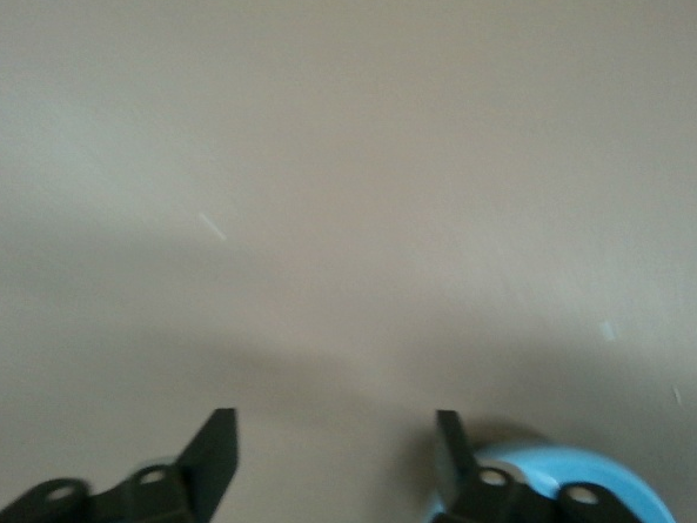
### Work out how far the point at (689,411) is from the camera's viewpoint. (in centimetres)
It's 25.4cm away.

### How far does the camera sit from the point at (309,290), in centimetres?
About 25.3cm.

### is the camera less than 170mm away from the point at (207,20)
no

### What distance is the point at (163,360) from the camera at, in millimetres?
252mm from the camera.

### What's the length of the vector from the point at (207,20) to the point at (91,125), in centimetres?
About 8.5cm, straight-line.

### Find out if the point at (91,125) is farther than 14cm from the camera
yes

